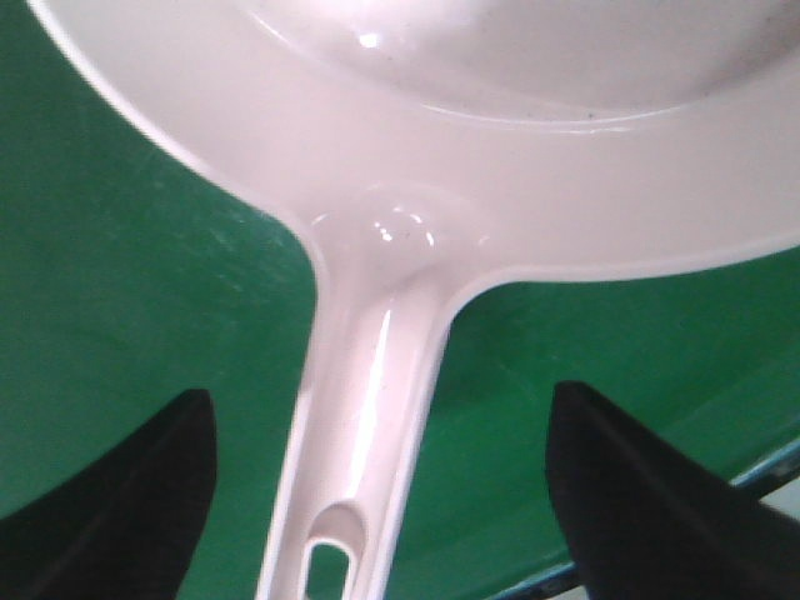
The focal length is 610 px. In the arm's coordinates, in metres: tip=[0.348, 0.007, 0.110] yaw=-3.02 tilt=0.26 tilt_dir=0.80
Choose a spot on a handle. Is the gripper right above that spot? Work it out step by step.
Handle: at (364, 413)
Going straight down, the gripper lands at: (398, 370)
Gap right in the picture ≈ -0.008 m
Gap up in the picture ≈ -0.012 m
Picture right, in the arm's axes = (cos(yaw), sin(yaw)) = (cos(-3.02), sin(-3.02)) = (-0.993, -0.121)
Picture up, in the arm's axes = (-sin(yaw), cos(yaw)) = (0.121, -0.993)
Move = gap right × picture right + gap up × picture up = -0.008 × (-0.993, -0.121) + (-0.012) × (0.121, -0.993) = (0.006, 0.013) m
Target = tip + move = (0.348, 0.007) + (0.006, 0.013) = (0.354, 0.020) m
Distance to move = √(0.006² + 0.013²) = 0.014 m
Lined up (within 0.02 m)? 0.014 < 0.02, so yes
